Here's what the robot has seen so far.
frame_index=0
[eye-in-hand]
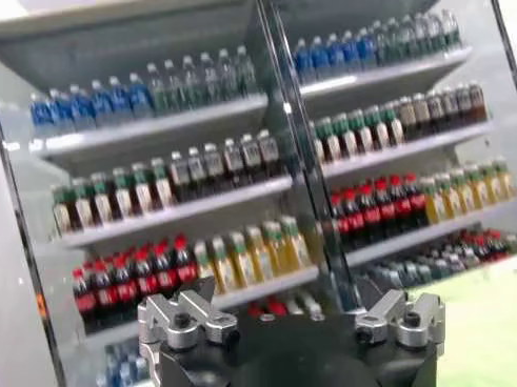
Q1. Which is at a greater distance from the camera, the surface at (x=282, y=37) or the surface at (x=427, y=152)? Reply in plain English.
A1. The surface at (x=427, y=152) is deeper.

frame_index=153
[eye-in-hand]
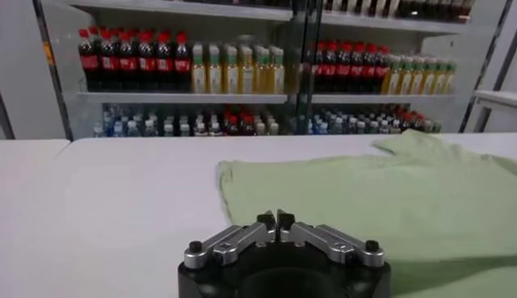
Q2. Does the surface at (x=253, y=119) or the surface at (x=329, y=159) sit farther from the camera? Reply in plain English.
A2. The surface at (x=253, y=119), by depth.

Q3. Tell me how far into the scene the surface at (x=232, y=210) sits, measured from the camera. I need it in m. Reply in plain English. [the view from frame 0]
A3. About 1.60 meters.

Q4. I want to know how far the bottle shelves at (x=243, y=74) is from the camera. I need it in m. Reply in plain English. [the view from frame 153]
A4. Looks like 1.21 meters.

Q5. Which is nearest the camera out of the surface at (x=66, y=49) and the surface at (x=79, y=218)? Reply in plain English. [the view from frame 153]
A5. That's the surface at (x=79, y=218).

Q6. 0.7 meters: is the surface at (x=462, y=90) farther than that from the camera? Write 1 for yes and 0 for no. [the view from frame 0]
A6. 1

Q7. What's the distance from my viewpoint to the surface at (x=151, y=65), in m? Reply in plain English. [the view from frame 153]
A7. Roughly 1.11 meters from the viewpoint.

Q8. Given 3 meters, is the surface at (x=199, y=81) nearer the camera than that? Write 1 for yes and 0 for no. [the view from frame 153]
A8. 1

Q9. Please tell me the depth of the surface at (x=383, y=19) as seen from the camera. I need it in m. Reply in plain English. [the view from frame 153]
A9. I'd estimate 1.25 meters.

